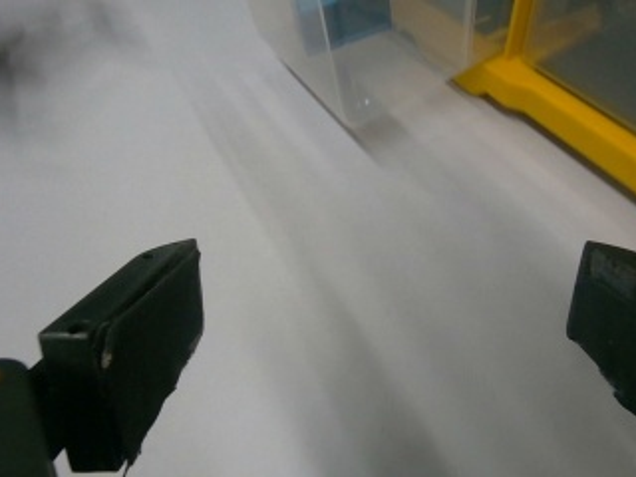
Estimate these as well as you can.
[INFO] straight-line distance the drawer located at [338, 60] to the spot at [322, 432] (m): 0.143
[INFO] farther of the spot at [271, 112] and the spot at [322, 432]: spot at [271, 112]
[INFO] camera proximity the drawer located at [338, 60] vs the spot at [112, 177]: drawer located at [338, 60]
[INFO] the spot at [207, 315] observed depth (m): 0.188
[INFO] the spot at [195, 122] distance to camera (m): 0.265
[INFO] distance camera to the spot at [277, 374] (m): 0.168
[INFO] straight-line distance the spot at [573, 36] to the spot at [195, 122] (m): 0.203
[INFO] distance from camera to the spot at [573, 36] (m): 0.177
